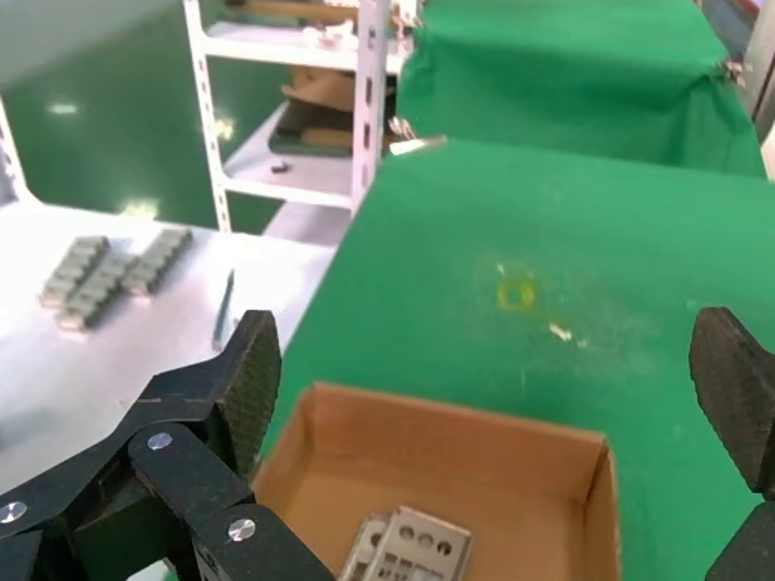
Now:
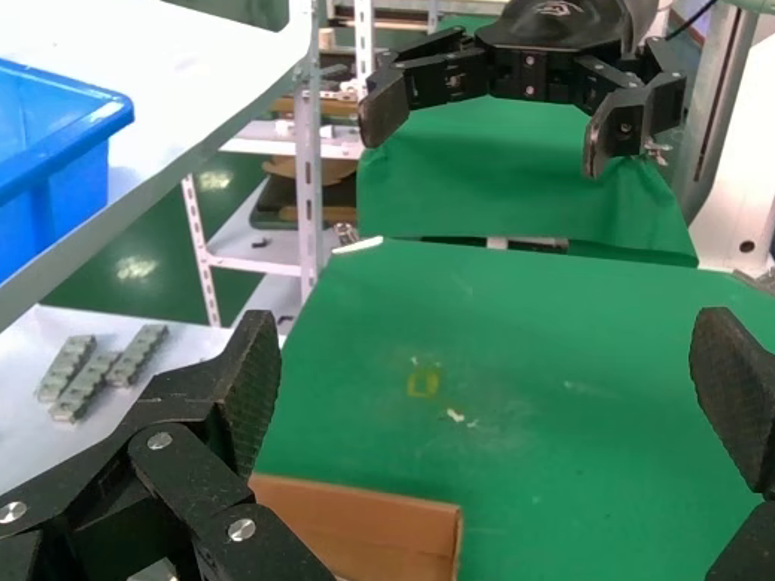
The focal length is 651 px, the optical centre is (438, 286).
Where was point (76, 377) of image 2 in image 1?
[86, 281]
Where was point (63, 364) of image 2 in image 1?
[70, 266]
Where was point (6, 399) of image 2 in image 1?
[3, 303]
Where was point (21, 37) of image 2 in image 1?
out of view
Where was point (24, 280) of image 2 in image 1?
[35, 7]
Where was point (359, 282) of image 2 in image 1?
[425, 182]
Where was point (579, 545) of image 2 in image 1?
[742, 493]
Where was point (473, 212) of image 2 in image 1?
[523, 134]
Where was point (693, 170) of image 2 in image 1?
[752, 109]
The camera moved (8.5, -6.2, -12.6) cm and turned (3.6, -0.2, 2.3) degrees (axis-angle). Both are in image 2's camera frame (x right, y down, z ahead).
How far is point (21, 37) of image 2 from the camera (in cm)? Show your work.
Same point in image 1: out of view, so can't triangulate
Estimated depth: about 60.3 cm
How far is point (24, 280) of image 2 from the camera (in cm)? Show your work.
Same point in image 1: (35, 7)
Lens distortion: small
Corrected for the turn = (35, 7) rotated by (-3.6, 0.2, -2.3) degrees = (38, 70)
Parallax in y = 70 - 280 = -210 px
Pixels from centre = 70 - 286 = -216 px
Depth = (focal length * move down - pixels from centre * move ahead) / parallax = (651 * (-6.2) - (-216) * (-12.6)) / (-210) = (-4036.2 - 2721.6) / (-210) = -6757.8 / (-210) = 32.2 cm
